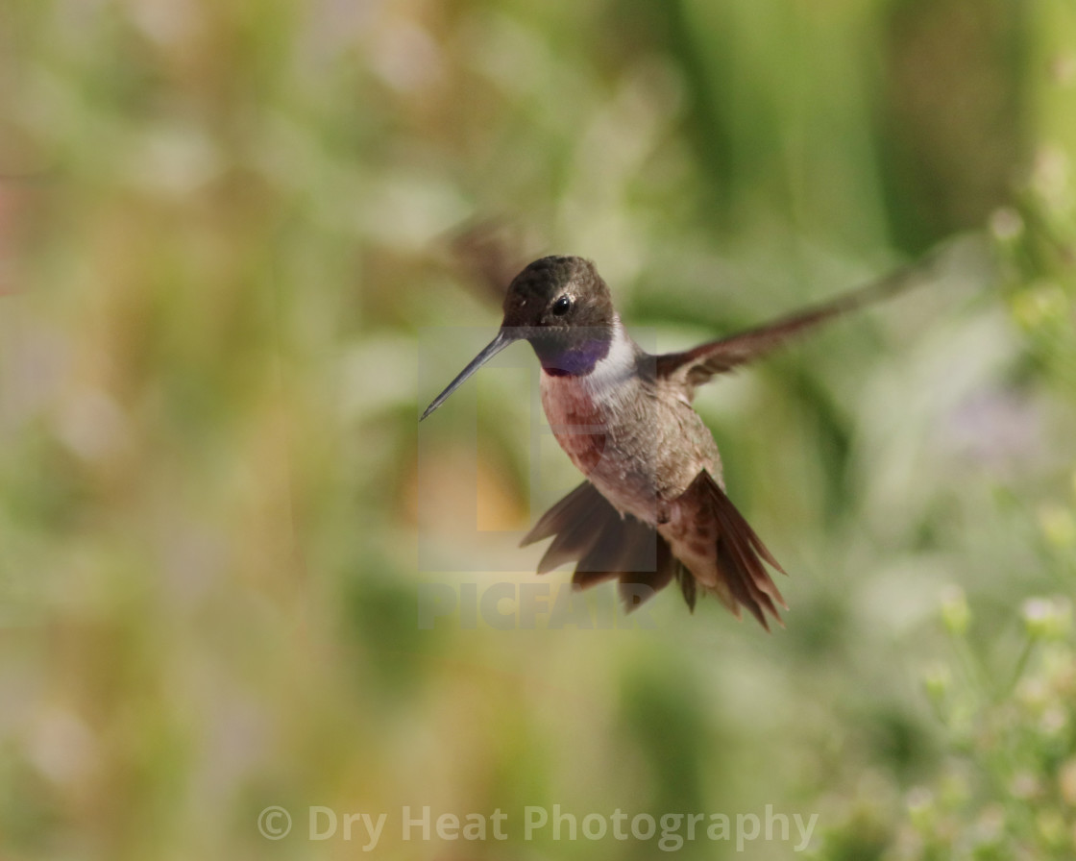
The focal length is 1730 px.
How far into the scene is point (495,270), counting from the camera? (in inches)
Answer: Roughly 13 inches
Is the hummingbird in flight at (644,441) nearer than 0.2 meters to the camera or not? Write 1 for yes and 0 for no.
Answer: 0
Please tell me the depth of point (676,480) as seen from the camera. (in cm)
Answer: Roughly 32 centimeters
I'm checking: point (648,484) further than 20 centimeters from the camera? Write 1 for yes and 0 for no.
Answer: 1
